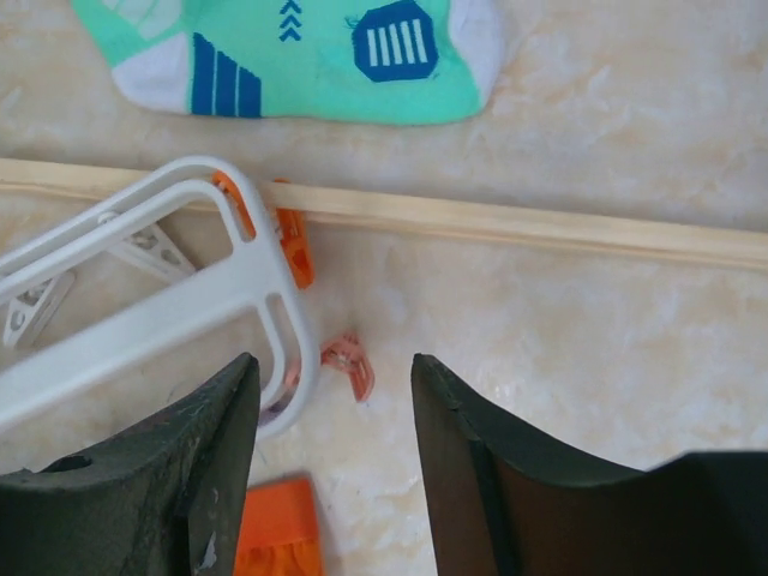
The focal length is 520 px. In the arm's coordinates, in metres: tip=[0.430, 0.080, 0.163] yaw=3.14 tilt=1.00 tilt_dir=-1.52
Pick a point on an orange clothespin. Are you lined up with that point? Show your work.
Orange clothespin: pixel (289, 216)
Going straight down, the gripper lands at: (361, 361)
Offset right in the picture ≈ -0.036 m
Offset up in the picture ≈ 0.074 m
Picture right, in the arm's axes = (cos(yaw), sin(yaw)) = (cos(3.14), sin(3.14)) = (-1.000, 0.002)
Picture up, in the arm's axes = (-sin(yaw), cos(yaw)) = (-0.002, -1.000)
Move = offset right × picture right + offset up × picture up = -0.036 × (-1.000, 0.002) + 0.074 × (-0.002, -1.000) = (0.036, -0.074) m
Goal = tip + move = (0.430, 0.080) + (0.036, -0.074) = (0.466, 0.006) m
Distance to move = √(0.036² + (-0.074)²) = 0.082 m
Lined up (within 0.02 m)? 0.082 ≥ 0.02, so no
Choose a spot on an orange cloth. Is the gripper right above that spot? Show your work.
Orange cloth: pixel (279, 534)
Going straight down, the gripper lands at: (361, 361)
Offset right in the picture ≈ -0.044 m
Offset up in the picture ≈ -0.091 m
Picture right, in the arm's axes = (cos(yaw), sin(yaw)) = (cos(3.14), sin(3.14)) = (-1.000, 0.002)
Picture up, in the arm's axes = (-sin(yaw), cos(yaw)) = (-0.002, -1.000)
Move = offset right × picture right + offset up × picture up = -0.044 × (-1.000, 0.002) + (-0.091) × (-0.002, -1.000) = (0.044, 0.091) m
Goal = tip + move = (0.430, 0.080) + (0.044, 0.091) = (0.474, 0.171) m
Distance to move = √(0.044² + 0.091²) = 0.101 m
Lined up (within 0.02 m)? 0.101 ≥ 0.02, so no
